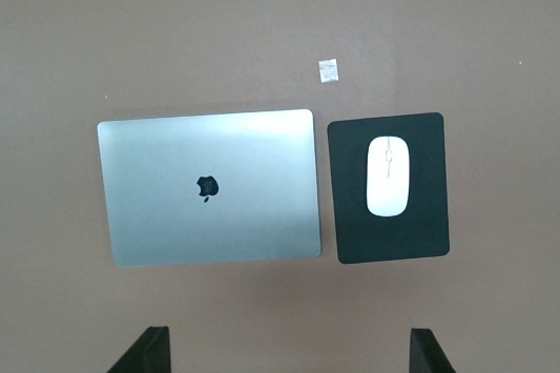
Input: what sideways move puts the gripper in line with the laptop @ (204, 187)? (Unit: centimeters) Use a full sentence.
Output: The lateral shift required before the jaws line up with the laptop @ (204, 187) is 14.9 centimeters to the left.
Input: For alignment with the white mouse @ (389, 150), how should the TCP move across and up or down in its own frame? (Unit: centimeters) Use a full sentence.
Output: Aligning the claw with the white mouse @ (389, 150) in the gripper's own frame takes 11.2 centimeters to the right and 7.3 centimeters up.
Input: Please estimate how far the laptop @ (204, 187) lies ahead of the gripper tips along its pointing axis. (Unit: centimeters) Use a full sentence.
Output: Along the gripper's pointing direction, the laptop @ (204, 187) lies ahead of the fingertips by 41.5 centimeters.
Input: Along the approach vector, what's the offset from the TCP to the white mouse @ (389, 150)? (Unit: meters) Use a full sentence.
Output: Only counting the approach direction, the white mouse @ (389, 150) is forward of the fingertip plane by 0.417 meters.
